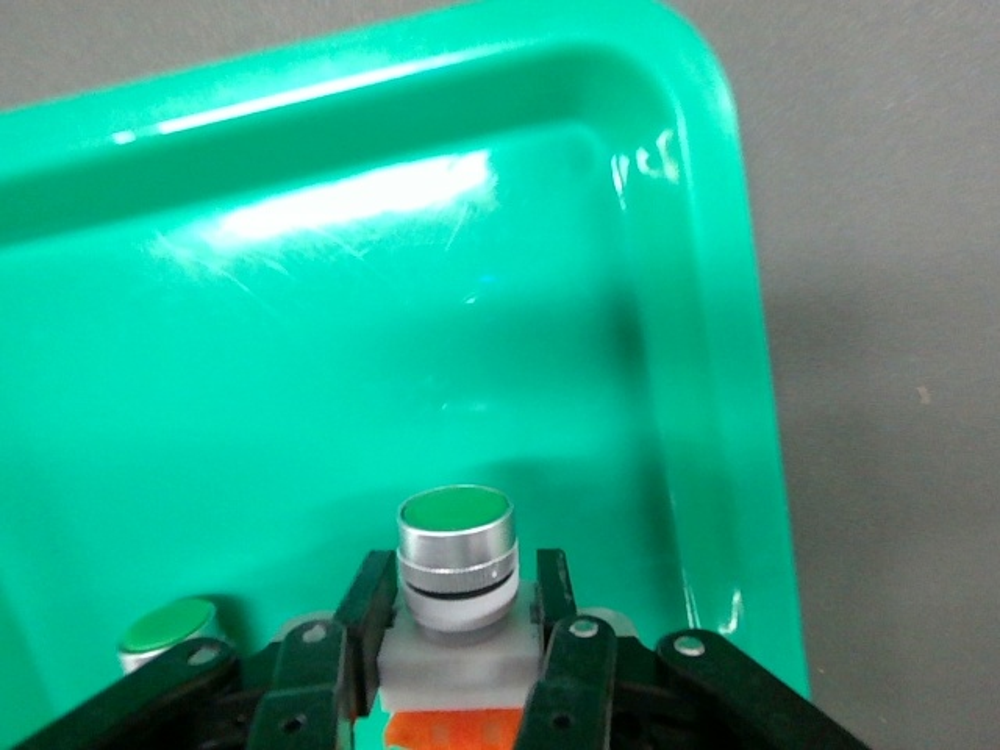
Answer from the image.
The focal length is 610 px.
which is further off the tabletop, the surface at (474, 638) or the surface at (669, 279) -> The surface at (474, 638).
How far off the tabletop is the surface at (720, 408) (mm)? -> 29 mm.
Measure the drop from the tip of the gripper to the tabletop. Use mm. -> 30 mm.
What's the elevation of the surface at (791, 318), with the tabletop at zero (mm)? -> 0 mm.
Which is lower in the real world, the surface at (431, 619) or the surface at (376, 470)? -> The surface at (376, 470).
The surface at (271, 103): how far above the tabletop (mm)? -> 29 mm.
